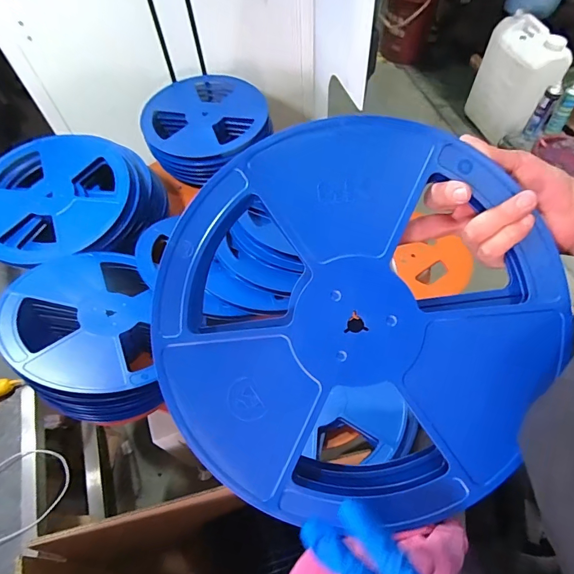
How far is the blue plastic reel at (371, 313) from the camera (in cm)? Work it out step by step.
Edge pixels: (151, 321), (573, 321)
Actual size ≈ 34.5 cm
Size in pixels = 573 − 151 = 422 px
Focal length ≈ 380 px
Depth = focal length × actual size / size in pixels = 380 × 34.5 / 422 = 31.1 cm
